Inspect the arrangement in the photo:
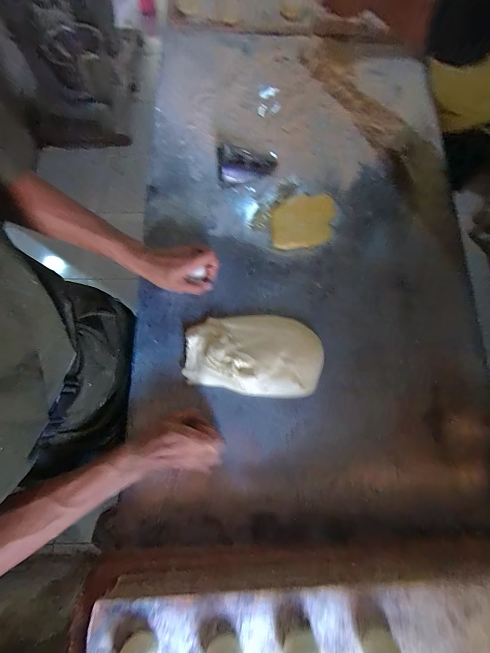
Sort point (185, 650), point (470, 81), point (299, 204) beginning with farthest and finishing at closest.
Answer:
1. point (470, 81)
2. point (299, 204)
3. point (185, 650)

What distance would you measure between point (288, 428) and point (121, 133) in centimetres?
196.6

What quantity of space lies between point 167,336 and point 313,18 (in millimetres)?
923

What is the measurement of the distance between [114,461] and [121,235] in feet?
1.11

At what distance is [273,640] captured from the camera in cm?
32.4

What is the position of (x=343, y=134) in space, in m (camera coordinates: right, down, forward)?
(0.225, -0.438, 0.645)

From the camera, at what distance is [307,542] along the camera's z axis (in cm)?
42.3

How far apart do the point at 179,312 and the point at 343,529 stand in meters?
0.44

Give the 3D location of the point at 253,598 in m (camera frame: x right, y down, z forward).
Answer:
(0.010, 0.320, 0.333)

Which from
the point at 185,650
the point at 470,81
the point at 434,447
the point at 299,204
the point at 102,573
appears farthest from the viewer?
the point at 470,81

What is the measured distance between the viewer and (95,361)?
422mm

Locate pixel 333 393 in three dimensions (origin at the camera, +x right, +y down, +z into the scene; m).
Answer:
(0.154, 0.116, 0.493)

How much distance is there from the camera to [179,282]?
0.48m

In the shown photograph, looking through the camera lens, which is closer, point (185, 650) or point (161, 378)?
point (185, 650)

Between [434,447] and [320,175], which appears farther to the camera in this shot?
[320,175]

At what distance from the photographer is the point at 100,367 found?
428mm

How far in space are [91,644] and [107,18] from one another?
2.79m

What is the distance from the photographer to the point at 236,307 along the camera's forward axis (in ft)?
1.71

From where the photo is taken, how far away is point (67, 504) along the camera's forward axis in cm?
33.9

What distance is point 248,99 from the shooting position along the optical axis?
66.0cm

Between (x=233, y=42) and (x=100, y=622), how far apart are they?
1.12 m

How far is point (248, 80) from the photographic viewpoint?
0.66 metres

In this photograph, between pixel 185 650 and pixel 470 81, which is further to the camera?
pixel 470 81
